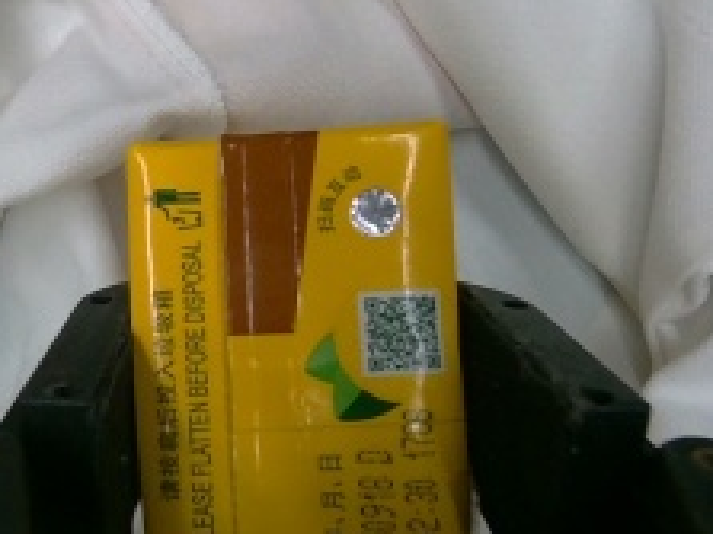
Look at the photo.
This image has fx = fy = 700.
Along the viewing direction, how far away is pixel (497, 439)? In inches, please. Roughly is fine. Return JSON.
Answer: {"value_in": 3}
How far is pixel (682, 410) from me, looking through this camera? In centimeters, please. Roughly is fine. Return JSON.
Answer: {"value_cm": 17}
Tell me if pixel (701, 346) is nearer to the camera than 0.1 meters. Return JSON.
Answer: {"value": false}
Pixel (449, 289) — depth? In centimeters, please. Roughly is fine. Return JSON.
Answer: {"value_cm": 9}
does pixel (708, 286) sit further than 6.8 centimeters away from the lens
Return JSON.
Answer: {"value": true}
